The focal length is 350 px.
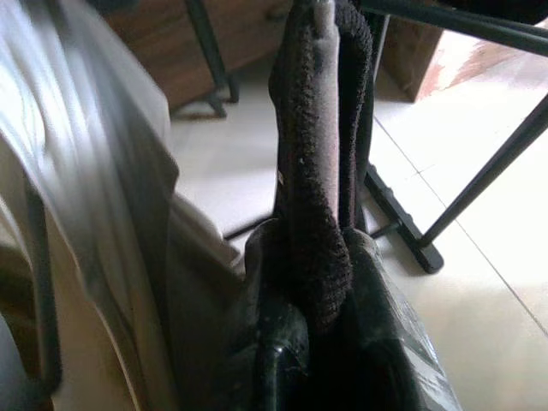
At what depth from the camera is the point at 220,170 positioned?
2.867 feet

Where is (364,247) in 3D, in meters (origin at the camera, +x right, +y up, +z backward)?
(0.017, -0.008, -0.071)

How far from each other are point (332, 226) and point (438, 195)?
2.718 feet

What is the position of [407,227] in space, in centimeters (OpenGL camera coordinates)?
(26.8, -3.7, -73.9)

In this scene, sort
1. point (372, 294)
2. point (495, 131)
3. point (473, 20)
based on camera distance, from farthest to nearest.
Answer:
point (495, 131) → point (473, 20) → point (372, 294)

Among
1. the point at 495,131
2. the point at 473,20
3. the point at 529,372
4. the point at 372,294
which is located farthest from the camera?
the point at 495,131

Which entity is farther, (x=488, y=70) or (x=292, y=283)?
(x=488, y=70)

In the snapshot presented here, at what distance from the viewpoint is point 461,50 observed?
0.802 m

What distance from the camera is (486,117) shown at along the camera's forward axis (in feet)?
2.892

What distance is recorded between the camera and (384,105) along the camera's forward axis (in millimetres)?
915

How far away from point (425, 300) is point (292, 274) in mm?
746

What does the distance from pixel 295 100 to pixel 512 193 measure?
0.900 meters

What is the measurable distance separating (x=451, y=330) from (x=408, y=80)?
2.024ft

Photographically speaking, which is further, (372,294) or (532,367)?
(532,367)

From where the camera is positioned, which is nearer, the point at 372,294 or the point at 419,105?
the point at 372,294

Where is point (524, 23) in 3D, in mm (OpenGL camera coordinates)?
(169, 129, -242)

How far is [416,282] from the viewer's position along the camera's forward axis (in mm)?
739

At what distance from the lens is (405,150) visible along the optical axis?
0.864 meters

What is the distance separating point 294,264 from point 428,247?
0.722 m

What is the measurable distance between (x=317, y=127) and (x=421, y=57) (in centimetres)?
90.7

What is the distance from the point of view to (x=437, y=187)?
820 millimetres

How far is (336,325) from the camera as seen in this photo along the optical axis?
60mm

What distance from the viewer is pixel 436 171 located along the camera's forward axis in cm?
83.5
